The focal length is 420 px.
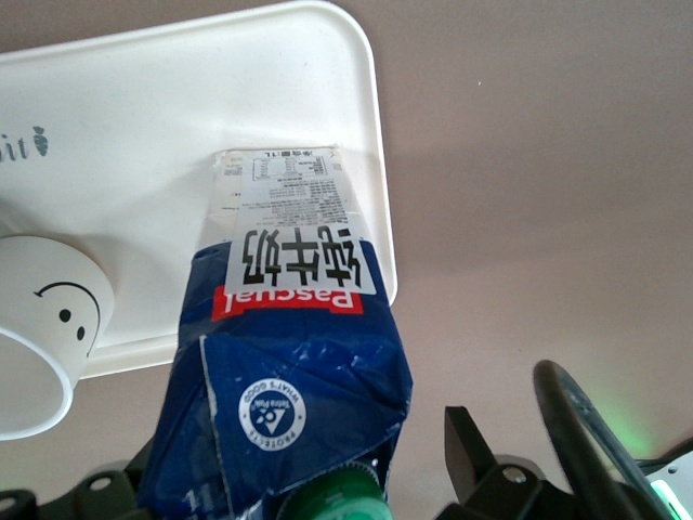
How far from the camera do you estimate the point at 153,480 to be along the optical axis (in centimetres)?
9.3

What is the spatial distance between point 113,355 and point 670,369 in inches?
20.80

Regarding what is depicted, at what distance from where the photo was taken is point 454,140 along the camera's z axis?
0.883 feet

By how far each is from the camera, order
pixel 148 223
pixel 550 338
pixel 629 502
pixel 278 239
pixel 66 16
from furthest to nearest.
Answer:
pixel 550 338 → pixel 148 223 → pixel 66 16 → pixel 278 239 → pixel 629 502

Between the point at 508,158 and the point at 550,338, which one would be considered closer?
the point at 508,158

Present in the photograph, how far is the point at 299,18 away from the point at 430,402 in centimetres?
34.5

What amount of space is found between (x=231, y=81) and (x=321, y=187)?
0.09 metres

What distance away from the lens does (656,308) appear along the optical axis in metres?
0.38

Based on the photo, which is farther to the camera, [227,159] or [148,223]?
[148,223]

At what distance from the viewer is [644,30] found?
0.806ft

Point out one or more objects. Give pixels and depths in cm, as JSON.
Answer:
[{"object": "tray", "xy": [162, 119], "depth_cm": 23.9}, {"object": "milk", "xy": [288, 325], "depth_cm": 11.6}, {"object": "cup", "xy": [42, 325], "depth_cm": 21.9}]

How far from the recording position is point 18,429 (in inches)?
9.45

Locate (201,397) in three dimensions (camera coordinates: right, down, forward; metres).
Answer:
(-0.035, 0.032, 0.100)

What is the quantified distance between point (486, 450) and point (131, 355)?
0.969 ft

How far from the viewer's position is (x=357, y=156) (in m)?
0.26

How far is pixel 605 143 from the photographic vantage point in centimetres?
28.3

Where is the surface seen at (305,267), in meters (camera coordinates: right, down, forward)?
(-0.015, 0.002, 0.144)

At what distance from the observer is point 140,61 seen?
222mm
